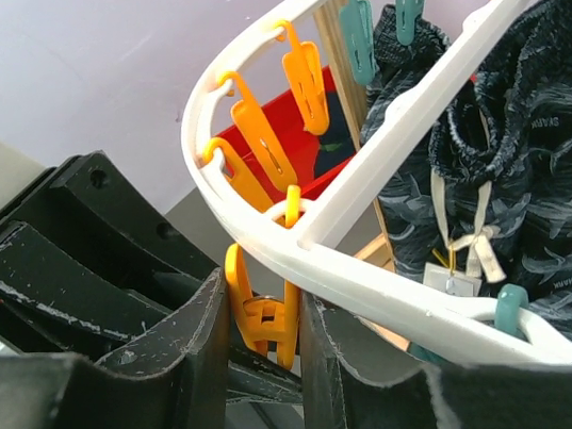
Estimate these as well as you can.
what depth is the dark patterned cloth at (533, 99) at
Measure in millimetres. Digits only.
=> 322
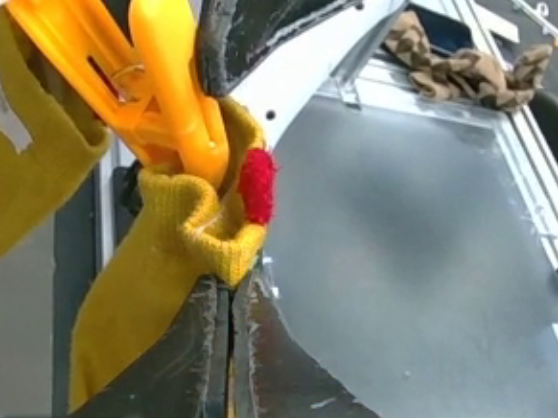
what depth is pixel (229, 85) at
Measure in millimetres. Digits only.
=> 144
